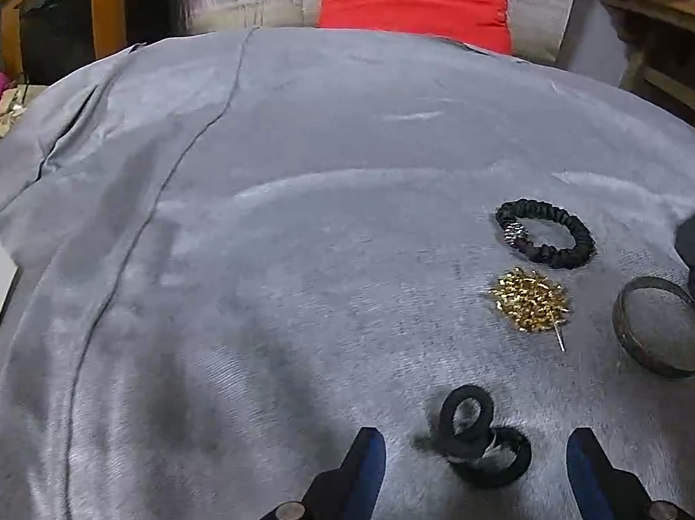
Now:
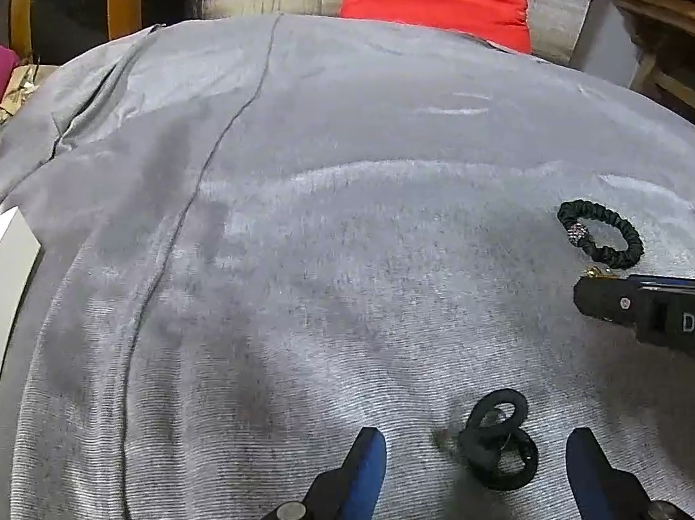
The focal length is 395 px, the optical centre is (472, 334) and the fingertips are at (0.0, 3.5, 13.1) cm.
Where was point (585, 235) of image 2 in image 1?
[522, 235]
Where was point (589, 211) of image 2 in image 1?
[532, 210]
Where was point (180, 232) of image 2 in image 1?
[133, 252]
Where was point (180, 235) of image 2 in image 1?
[133, 255]
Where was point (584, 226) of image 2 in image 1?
[521, 226]
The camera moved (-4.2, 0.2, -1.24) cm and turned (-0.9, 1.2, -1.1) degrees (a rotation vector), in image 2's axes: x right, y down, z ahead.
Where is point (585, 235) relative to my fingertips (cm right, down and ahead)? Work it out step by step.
In image 1: (522, 235)
Lens distortion: small
Without the rotation = (522, 235) rotated by (0.9, -1.2, 1.1) degrees = (516, 230)
Shift in x = 516 - 585 = -69 px
Pixels from centre = 516 - 472 = 44 px
Depth = (focal length · move right - pixels from centre · move ahead) / shift = (395 · (-4.2) - 44 · (-1.24)) / (-69) = (-1659 - (-54.56)) / (-69) = -1604.44 / (-69) = 23.3 cm
Right of the camera ≈ 7.0 cm
Down from the camera ≈ -6.1 cm
From the fingertips = (right, down, depth) - fingertips = (7.0, -6.1, 23.3) - (0.0, 3.5, 13.1) = (7.0, -9.6, 10.2) cm
Would closing now pinch that exact spot? no
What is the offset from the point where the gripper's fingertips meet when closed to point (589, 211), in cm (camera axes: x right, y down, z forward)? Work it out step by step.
In image 1: (532, 210)
Lens distortion: small
Without the rotation = (532, 210) rotated by (0.9, -1.2, 1.1) degrees = (526, 205)
Shift in x = 526 - 589 = -63 px
Pixels from centre = 526 - 472 = 54 px
Depth = (focal length · move right - pixels from centre · move ahead) / shift = (395 · (-4.2) - 54 · (-1.24)) / (-63) = (-1659 - (-66.96)) / (-63) = -1592.04 / (-63) = 25.3 cm
Right of the camera ≈ 8.0 cm
Down from the camera ≈ -8.4 cm
From the fingertips = (right, down, depth) - fingertips = (8.0, -8.4, 25.3) - (0.0, 3.5, 13.1) = (8.0, -11.9, 12.2) cm
Would closing now pinch that exact spot? no
